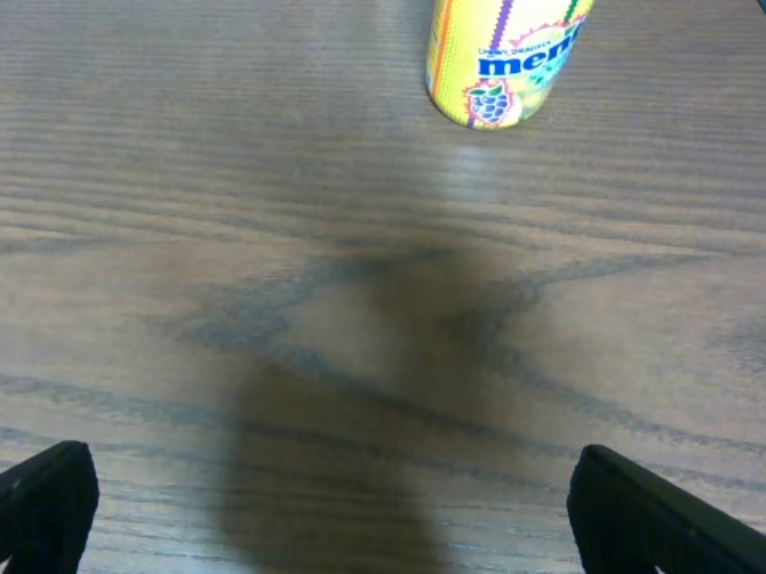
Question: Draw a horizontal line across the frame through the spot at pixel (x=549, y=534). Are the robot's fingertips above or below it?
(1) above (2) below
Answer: 1

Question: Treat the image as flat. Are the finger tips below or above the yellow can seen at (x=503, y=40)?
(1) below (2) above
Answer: 1

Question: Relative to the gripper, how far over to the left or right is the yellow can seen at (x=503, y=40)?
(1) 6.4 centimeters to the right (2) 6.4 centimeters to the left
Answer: 1

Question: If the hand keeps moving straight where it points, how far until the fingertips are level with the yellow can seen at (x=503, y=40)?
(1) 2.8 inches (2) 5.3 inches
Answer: 2

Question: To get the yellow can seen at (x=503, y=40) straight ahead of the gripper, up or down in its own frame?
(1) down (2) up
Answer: 2

